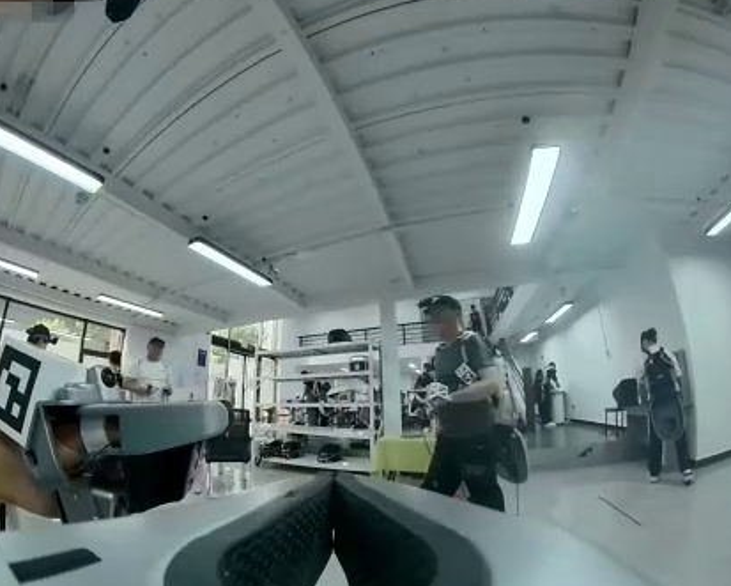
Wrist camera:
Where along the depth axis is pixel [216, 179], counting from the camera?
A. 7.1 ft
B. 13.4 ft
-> A. 7.1 ft
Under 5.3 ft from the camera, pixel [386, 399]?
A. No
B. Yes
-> A. No
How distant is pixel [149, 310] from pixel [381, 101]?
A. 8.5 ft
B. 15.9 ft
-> B. 15.9 ft
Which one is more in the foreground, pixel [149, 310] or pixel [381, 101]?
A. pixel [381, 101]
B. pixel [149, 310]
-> A. pixel [381, 101]
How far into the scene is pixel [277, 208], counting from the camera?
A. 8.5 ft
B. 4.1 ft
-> A. 8.5 ft
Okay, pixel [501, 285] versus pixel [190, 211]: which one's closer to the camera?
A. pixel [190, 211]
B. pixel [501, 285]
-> A. pixel [190, 211]
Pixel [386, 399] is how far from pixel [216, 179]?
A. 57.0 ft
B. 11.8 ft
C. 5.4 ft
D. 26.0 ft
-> B. 11.8 ft
